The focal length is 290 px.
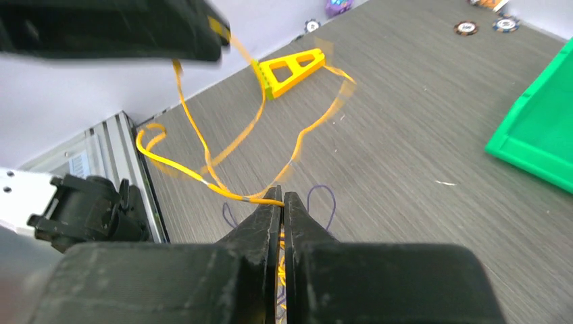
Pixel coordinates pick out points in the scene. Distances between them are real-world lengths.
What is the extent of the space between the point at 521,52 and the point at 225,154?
1.719 feet

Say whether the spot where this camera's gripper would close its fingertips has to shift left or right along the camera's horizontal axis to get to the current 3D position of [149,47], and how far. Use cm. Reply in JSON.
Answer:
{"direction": "left", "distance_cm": 5.8}

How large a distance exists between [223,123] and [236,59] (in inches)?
8.25

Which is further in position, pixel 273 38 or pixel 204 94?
pixel 273 38

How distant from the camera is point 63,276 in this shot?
32 mm

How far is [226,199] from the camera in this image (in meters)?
0.454

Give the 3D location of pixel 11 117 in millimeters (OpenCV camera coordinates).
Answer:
(-506, -84, 529)

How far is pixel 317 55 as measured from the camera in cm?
56.2

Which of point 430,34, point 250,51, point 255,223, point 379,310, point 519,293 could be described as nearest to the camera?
point 379,310

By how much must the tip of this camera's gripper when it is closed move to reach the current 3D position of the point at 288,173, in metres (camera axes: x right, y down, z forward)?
(0.004, 0.000, 0.305)

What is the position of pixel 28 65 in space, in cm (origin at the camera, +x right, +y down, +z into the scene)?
(-43.8, -16.5, 48.8)

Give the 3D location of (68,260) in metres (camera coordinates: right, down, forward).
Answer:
(-0.025, 0.011, 0.033)

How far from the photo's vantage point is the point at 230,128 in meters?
0.533

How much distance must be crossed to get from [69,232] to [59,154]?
372 mm

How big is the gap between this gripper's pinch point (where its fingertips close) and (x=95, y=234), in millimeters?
298

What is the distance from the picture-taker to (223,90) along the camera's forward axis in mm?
593

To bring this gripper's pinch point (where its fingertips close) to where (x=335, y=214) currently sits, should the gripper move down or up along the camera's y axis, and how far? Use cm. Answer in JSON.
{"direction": "down", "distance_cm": 5.4}

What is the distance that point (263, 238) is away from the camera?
8.4 cm

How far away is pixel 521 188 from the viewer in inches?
14.41

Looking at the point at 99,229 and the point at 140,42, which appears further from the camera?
the point at 99,229

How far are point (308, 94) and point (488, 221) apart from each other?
1.112 feet

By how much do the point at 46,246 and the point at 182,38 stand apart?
53.9 cm

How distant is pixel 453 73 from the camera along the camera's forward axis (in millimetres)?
487

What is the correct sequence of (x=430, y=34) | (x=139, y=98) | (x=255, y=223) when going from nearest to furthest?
(x=255, y=223) < (x=430, y=34) < (x=139, y=98)

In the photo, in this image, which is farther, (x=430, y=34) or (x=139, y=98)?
(x=139, y=98)

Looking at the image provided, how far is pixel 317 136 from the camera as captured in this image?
0.480 m

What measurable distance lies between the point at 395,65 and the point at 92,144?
60.9 cm
